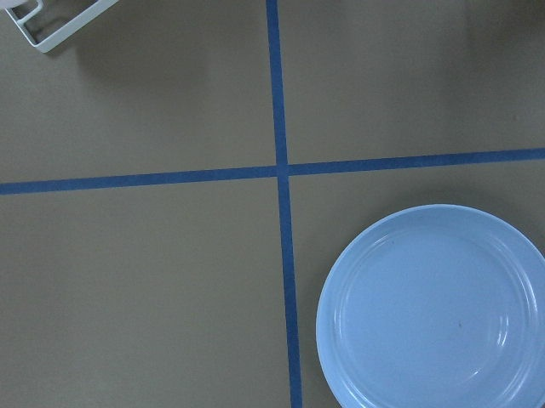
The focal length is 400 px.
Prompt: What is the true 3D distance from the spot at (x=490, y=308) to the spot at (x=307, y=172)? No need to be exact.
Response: About 20 centimeters

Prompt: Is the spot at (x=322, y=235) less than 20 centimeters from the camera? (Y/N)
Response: N

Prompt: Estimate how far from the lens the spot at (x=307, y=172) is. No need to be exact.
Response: About 35 centimeters

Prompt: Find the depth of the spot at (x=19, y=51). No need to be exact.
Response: About 35 centimeters

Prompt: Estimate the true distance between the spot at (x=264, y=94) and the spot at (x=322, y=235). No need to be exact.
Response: About 13 centimeters

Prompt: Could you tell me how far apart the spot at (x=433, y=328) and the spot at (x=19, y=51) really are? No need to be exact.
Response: About 44 centimeters

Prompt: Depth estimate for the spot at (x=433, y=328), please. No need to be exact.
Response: About 34 centimeters

